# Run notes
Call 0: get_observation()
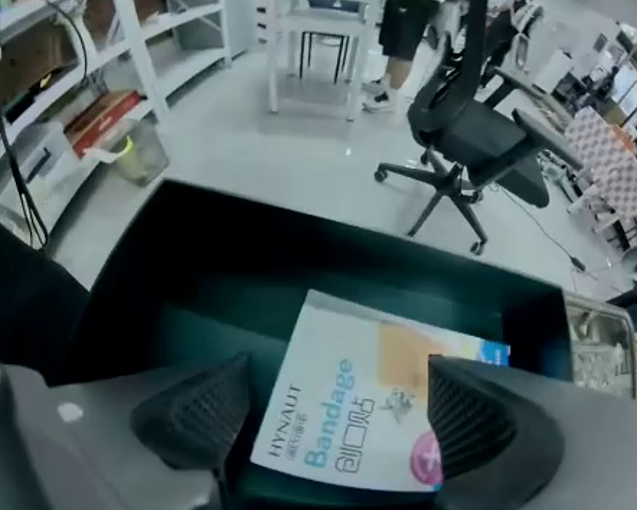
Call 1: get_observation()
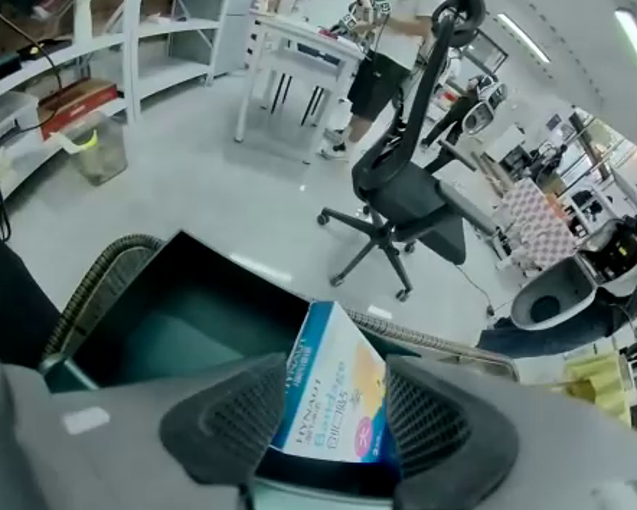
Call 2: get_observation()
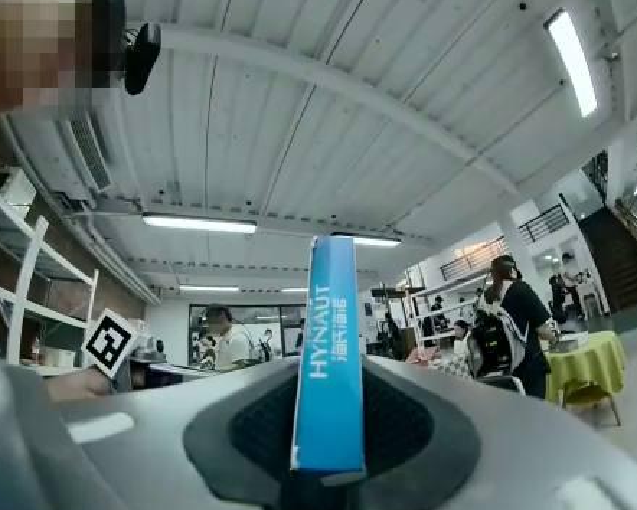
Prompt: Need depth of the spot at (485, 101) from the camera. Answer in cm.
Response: 138.7 centimetres.

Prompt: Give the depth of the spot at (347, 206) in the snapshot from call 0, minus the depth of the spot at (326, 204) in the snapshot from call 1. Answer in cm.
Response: -33.7 centimetres.

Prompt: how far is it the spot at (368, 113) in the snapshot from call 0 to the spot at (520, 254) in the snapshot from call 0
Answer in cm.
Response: 133.7 centimetres.

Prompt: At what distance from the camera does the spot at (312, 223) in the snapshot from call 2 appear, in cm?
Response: 300.8 centimetres.

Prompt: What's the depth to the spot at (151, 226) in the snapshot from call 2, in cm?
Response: 261.0 centimetres.

